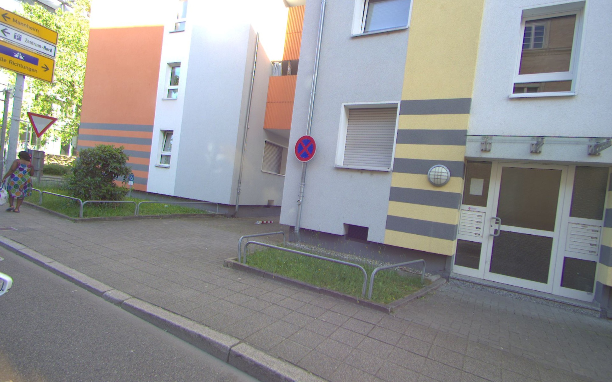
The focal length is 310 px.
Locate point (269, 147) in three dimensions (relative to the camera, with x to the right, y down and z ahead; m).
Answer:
(-1.72, -2.32, 14.45)

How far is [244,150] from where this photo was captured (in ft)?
39.5

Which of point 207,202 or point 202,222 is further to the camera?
point 207,202

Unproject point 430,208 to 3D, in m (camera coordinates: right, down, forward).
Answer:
(2.33, 0.17, 5.94)

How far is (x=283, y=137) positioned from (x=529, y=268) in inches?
440

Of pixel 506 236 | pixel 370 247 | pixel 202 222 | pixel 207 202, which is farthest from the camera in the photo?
pixel 207 202

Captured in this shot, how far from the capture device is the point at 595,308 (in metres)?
4.78

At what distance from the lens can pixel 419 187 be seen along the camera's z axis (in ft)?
19.8

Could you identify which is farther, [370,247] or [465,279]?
[370,247]

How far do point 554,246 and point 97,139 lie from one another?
1797 centimetres

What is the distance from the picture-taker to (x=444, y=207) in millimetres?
5777

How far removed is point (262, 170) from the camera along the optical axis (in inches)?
554

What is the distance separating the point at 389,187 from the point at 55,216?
340 inches

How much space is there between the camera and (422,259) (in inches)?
239

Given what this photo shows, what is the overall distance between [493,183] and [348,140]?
3000 millimetres

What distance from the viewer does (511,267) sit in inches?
220

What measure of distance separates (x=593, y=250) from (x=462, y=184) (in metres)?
2.18

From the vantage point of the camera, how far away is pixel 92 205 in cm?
909

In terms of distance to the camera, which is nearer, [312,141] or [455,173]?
[455,173]

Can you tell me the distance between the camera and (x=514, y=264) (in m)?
5.59

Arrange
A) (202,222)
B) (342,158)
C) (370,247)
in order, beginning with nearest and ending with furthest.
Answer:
(370,247), (342,158), (202,222)

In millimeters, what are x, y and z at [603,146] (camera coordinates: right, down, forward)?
(4429, -763, 4697)

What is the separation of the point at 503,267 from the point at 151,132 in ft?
45.0
